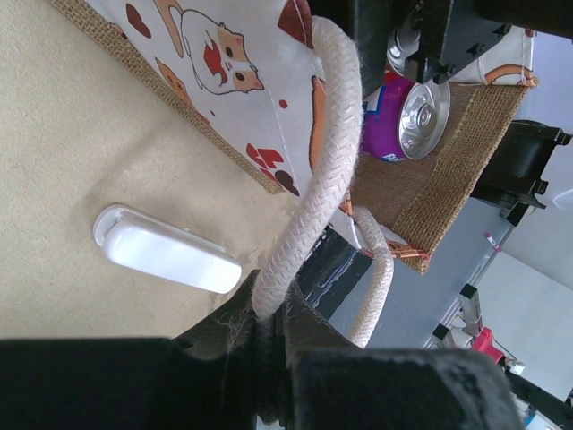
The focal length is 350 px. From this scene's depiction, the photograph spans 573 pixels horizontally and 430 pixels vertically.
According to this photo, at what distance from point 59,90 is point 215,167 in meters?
0.108

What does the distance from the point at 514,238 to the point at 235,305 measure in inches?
113.51

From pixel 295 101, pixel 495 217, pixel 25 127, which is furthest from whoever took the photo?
pixel 495 217

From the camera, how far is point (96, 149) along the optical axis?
207 millimetres

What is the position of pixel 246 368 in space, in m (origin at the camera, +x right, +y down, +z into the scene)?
(-0.009, 0.029, 0.067)

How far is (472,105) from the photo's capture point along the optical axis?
22.8 centimetres

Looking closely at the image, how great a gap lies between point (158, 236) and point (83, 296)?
0.250 feet

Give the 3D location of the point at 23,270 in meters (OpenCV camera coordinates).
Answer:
(-0.160, 0.031, 0.206)

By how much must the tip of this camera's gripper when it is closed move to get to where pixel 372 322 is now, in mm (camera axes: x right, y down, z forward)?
(45, 23, 11)

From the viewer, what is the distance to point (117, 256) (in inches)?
7.94

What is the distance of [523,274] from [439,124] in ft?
8.660

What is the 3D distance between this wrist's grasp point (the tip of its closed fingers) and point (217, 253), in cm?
11.7

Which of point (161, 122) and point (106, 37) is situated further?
point (161, 122)

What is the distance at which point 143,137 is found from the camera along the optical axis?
0.731ft

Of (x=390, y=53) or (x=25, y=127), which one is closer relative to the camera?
(x=390, y=53)

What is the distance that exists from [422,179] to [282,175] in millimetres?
115

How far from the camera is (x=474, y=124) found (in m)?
0.225

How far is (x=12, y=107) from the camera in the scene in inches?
6.92

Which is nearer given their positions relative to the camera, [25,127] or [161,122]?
[25,127]

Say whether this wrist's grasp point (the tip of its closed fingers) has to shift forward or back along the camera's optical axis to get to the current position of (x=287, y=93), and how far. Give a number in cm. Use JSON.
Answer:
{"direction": "back", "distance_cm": 3.5}

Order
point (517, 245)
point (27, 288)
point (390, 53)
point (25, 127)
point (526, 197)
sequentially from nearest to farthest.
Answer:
1. point (390, 53)
2. point (25, 127)
3. point (27, 288)
4. point (526, 197)
5. point (517, 245)

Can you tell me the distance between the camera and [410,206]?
0.223m

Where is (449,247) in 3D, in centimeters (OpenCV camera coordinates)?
(29.3, 5.5, 64.0)

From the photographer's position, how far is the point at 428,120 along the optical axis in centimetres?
21.8

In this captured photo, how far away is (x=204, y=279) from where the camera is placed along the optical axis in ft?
0.815

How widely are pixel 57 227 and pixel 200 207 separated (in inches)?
3.75

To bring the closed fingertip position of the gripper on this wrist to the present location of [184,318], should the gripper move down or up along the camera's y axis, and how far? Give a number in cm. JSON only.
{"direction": "down", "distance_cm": 6.2}
